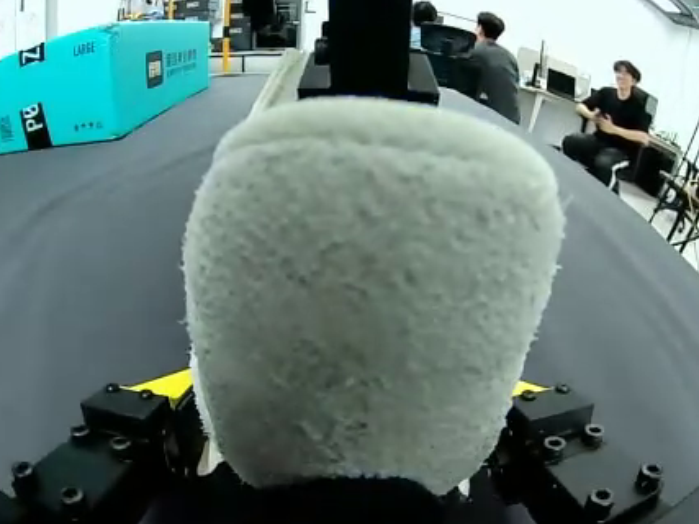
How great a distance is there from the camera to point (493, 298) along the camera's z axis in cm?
4.6

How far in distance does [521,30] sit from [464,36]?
2007 mm

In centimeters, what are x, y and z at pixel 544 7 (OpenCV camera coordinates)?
(200.5, -250.9, 235.3)

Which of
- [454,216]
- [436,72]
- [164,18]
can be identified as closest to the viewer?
[454,216]

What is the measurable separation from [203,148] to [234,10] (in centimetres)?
258.0

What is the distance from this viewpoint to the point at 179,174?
0.910 ft

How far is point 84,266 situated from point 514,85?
2502mm

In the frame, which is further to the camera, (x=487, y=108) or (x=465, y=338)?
(x=487, y=108)

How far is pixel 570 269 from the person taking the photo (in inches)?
8.58

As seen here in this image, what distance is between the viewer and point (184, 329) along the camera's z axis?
0.480 feet

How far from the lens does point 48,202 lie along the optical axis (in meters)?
0.220

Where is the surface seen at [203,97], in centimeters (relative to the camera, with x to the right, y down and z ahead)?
(-27.8, -31.1, 56.4)

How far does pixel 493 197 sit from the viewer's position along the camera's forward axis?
0.138 ft

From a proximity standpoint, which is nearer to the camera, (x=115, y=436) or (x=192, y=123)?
(x=115, y=436)

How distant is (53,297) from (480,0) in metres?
3.606

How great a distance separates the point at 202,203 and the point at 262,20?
8.237 feet

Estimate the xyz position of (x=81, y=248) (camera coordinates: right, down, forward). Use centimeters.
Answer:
(-17.8, -0.6, 17.9)

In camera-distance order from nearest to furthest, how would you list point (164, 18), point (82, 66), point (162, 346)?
1. point (162, 346)
2. point (82, 66)
3. point (164, 18)

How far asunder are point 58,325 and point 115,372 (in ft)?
0.172

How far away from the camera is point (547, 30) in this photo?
2501 millimetres

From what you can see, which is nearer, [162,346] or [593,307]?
[162,346]

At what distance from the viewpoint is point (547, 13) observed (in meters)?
2.391

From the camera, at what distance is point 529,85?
2.570 m
